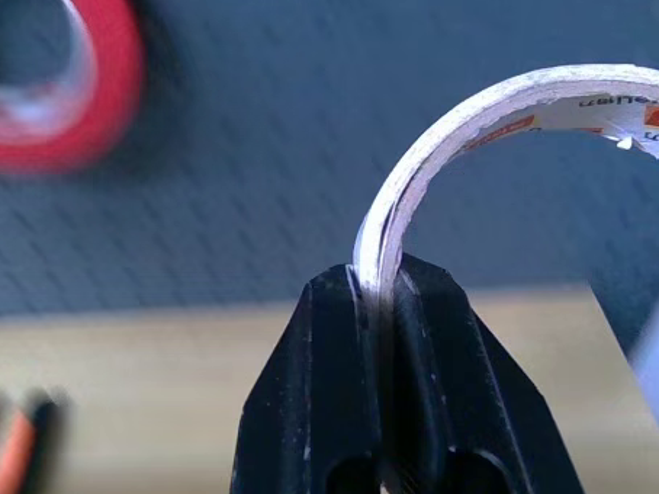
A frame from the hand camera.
Checking the spot at 276,195 against the spot at 526,80, the one with less depth is the spot at 526,80.
Of the two, the spot at 55,205 and the spot at 455,138, the farther is the spot at 55,205.
Seen from the camera, the spot at 190,259 lies at a depth of 0.354 meters.
Ranking the white-cream tape at 556,98 and the spot at 134,39 by depth, the farther comes out as the spot at 134,39.
A string stretched from the spot at 28,478 to the spot at 134,39 would measure 0.230 meters.
From the viewpoint of this photo, the spot at 28,478 is 0.295 meters away.
The direct distance between the white-cream tape at 556,98 and the spot at 55,205 works out to 0.301 meters.
